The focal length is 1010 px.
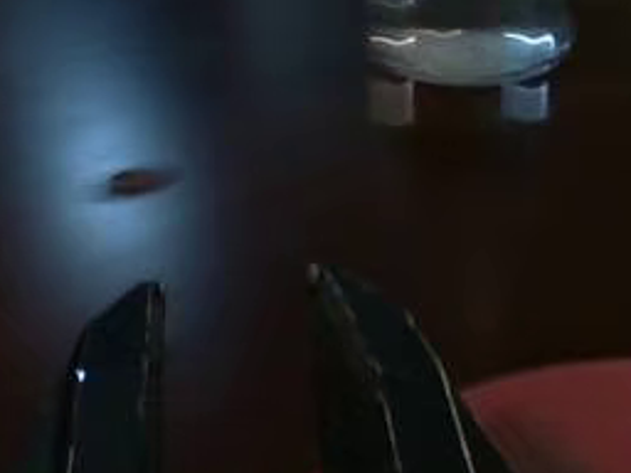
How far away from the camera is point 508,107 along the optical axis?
0.422 m

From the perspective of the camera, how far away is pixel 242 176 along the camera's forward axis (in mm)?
389

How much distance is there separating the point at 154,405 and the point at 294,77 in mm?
376

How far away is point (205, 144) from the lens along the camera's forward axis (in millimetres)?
406

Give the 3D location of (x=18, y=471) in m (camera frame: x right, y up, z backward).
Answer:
(-0.023, -0.019, -0.077)

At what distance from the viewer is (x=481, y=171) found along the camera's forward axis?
392 mm

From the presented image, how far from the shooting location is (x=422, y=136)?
0.410 metres

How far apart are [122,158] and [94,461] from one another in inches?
13.02

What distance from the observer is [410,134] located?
1.352 feet

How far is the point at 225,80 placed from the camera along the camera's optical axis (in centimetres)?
44.9

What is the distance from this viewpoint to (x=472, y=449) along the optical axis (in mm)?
81

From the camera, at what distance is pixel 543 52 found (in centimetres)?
42.3

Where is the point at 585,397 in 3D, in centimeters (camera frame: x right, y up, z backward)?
(6.7, -4.0, -26.9)

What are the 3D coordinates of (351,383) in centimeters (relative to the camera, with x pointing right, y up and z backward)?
(0.3, -1.3, -9.1)
